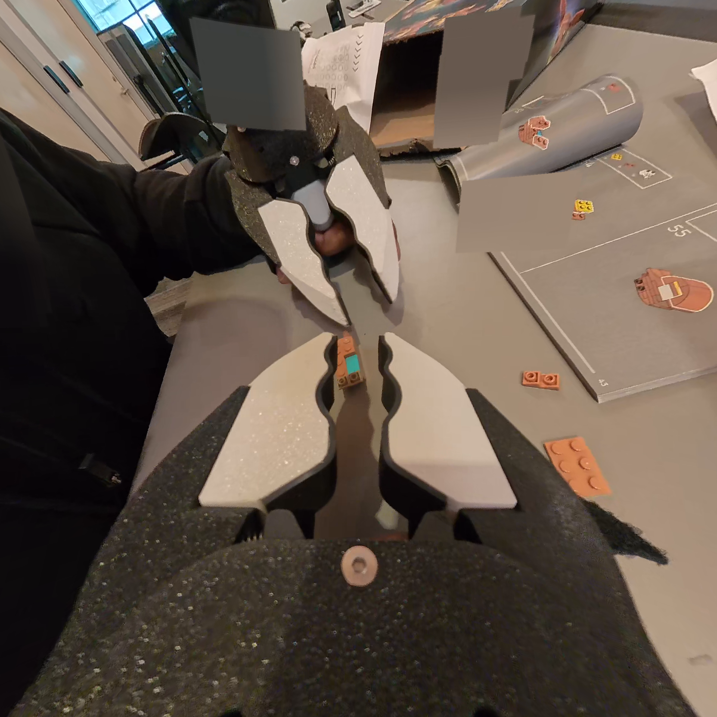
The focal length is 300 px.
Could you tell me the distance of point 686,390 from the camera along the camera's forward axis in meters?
0.136

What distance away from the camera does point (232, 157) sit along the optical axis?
0.189 m

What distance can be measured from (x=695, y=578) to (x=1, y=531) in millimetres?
305

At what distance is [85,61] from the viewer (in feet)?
8.415

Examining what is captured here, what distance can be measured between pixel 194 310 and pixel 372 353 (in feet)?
0.734

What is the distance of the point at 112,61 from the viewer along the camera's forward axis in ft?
9.394

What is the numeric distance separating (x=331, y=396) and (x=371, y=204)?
13.1 centimetres

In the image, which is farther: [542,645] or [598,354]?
[598,354]

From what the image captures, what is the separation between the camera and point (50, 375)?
0.193m

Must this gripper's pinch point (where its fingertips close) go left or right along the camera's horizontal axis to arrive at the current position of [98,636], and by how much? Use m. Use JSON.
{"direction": "left", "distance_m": 0.038}

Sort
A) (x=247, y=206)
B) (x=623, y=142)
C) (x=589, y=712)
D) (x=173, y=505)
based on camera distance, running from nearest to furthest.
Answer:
1. (x=589, y=712)
2. (x=173, y=505)
3. (x=247, y=206)
4. (x=623, y=142)

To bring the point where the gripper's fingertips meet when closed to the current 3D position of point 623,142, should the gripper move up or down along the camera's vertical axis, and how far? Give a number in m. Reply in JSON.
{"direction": "up", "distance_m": 0.152}

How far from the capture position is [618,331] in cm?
15.8

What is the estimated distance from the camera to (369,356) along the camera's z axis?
0.684ft

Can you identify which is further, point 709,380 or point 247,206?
point 247,206

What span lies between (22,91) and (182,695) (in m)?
3.440

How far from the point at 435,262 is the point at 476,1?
13.16 inches

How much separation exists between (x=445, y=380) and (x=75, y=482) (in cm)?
23.9

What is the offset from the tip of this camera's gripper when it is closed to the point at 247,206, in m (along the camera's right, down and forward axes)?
(-0.071, -0.087, 0.048)

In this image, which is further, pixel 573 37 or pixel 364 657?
pixel 573 37

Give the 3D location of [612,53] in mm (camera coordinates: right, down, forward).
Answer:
(272, -326, 321)

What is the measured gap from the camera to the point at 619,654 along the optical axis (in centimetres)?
4.4

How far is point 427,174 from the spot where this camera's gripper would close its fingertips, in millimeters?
260

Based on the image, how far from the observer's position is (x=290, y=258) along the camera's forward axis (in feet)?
0.616

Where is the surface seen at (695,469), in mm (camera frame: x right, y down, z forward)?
(135, 44, 120)

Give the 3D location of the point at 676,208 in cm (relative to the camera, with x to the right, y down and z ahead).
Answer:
(19.6, -9.3, 18.6)

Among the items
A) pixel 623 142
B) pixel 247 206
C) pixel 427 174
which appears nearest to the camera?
pixel 247 206
